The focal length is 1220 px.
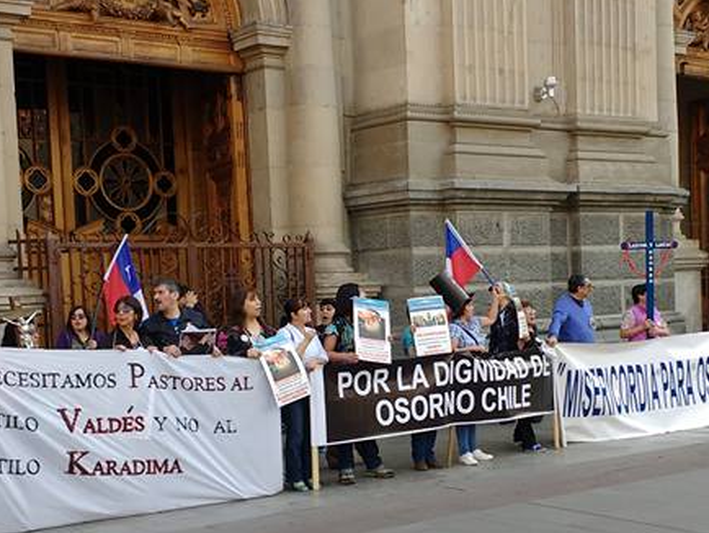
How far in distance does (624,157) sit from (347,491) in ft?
25.2

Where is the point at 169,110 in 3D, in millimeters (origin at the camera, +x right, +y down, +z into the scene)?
(-2399, -2015, 16072)

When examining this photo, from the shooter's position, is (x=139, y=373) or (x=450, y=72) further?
(x=450, y=72)

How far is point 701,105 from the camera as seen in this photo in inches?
892

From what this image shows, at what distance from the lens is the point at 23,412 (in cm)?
895

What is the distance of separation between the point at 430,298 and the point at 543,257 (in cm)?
431

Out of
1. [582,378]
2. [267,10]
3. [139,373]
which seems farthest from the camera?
[267,10]

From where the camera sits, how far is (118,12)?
552 inches

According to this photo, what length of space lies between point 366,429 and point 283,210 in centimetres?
494

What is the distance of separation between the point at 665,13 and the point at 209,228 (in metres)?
7.83

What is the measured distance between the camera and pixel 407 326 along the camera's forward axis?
14.5 m

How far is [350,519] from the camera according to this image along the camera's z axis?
349 inches

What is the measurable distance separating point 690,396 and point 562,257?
2.97 metres

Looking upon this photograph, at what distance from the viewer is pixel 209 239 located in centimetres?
1382

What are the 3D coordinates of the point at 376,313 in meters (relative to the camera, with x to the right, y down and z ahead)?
(0.20, 0.42, 10.86)

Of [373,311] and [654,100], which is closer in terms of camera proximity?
[373,311]

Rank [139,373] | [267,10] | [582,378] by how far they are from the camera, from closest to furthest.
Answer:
1. [139,373]
2. [582,378]
3. [267,10]

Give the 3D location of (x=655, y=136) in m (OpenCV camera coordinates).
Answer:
(4.09, -1.76, 16.45)

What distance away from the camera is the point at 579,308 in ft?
42.4

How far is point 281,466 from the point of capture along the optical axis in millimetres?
10152

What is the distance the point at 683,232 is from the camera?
22.1 metres

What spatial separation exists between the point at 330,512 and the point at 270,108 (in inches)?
266

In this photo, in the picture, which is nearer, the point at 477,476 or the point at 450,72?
the point at 477,476
